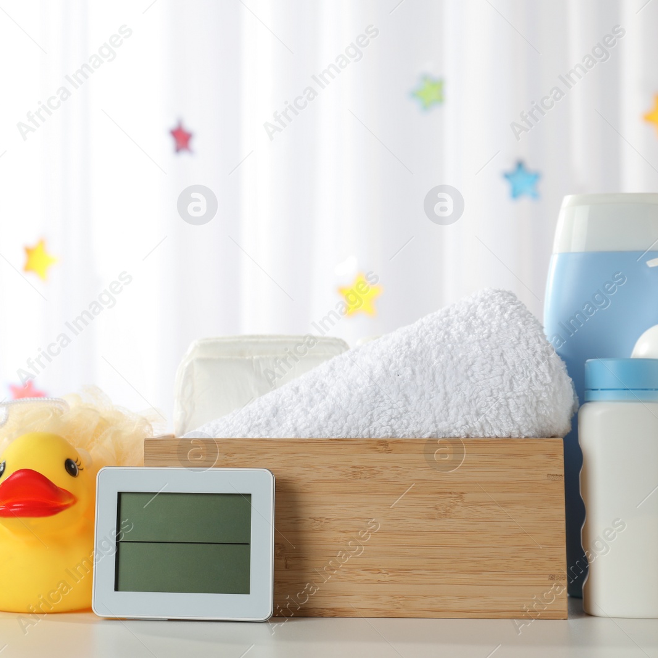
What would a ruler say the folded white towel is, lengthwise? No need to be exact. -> 209 millimeters.
